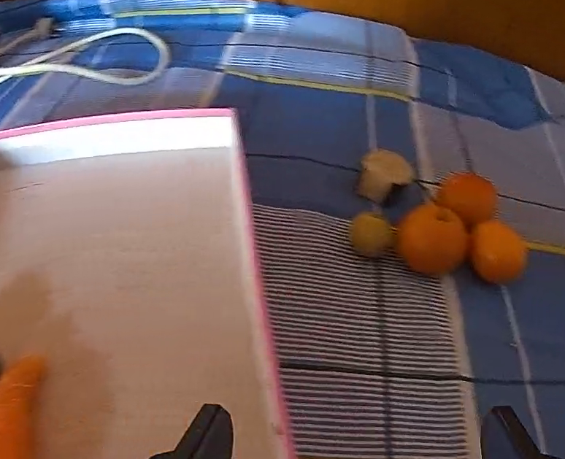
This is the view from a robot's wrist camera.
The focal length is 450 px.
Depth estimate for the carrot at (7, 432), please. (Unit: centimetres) 14.1 centimetres
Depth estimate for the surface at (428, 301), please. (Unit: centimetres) 23.1 centimetres
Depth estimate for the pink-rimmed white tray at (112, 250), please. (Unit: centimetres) 23.5 centimetres
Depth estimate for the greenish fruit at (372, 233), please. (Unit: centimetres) 24.1 centimetres
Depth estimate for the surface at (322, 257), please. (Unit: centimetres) 24.8 centimetres
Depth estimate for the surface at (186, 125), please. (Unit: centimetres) 28.6 centimetres
